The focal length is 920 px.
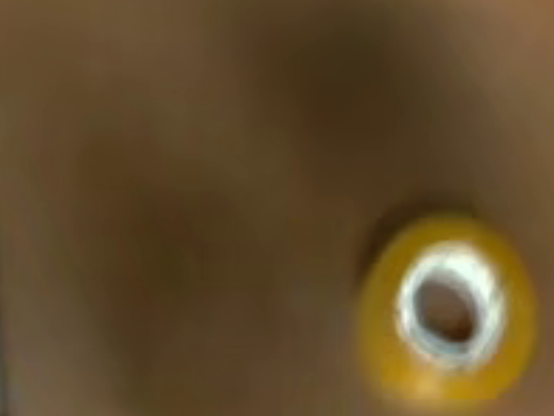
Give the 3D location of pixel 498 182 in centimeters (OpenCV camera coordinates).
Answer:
(7.8, -0.9, 31.8)

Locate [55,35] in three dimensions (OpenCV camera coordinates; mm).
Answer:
(-75, -59, 318)

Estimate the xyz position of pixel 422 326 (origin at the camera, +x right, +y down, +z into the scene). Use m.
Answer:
(0.046, 0.036, 0.289)

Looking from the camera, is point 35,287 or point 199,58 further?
point 199,58

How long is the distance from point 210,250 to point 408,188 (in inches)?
2.74

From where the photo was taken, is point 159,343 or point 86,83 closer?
point 159,343

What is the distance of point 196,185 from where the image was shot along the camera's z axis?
1.008 feet

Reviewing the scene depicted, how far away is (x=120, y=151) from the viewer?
30.8 cm

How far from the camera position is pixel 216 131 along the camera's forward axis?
12.35 inches

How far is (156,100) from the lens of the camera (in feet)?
1.033

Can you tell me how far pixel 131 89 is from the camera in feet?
1.035

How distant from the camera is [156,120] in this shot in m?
0.313

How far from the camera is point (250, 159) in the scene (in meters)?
0.312

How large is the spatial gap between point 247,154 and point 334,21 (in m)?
0.061

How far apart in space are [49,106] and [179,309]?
0.080 meters

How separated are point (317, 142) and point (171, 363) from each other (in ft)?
0.282

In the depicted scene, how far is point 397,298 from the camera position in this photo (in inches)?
11.27

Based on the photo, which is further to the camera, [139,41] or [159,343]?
[139,41]

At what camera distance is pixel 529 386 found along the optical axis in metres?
0.298

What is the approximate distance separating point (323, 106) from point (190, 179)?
0.172 feet

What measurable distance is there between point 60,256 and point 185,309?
0.042 m
